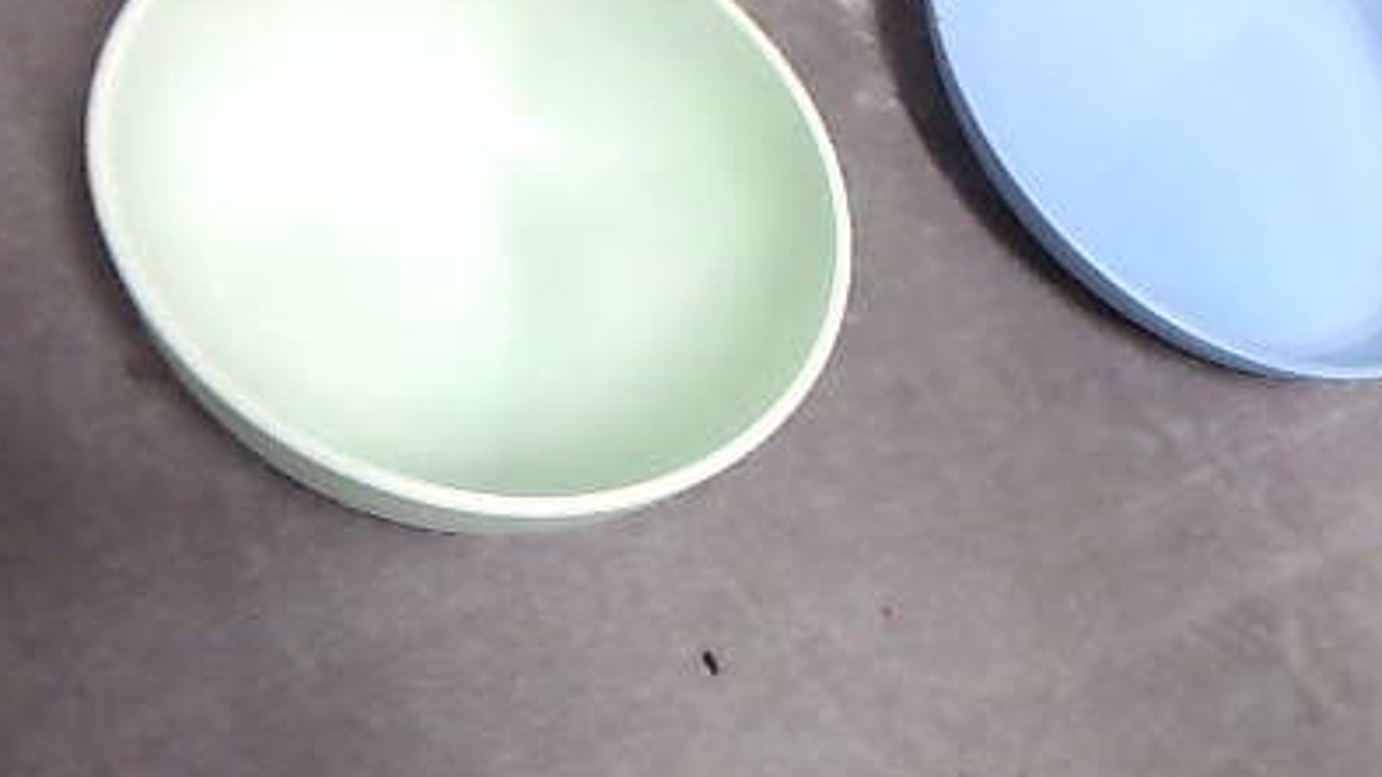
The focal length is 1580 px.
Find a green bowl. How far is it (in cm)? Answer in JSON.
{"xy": [470, 204], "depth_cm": 34.4}
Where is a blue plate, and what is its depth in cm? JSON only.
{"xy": [1226, 85], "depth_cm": 47.3}
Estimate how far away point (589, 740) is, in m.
0.315
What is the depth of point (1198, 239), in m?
0.441
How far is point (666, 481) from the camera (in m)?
0.293
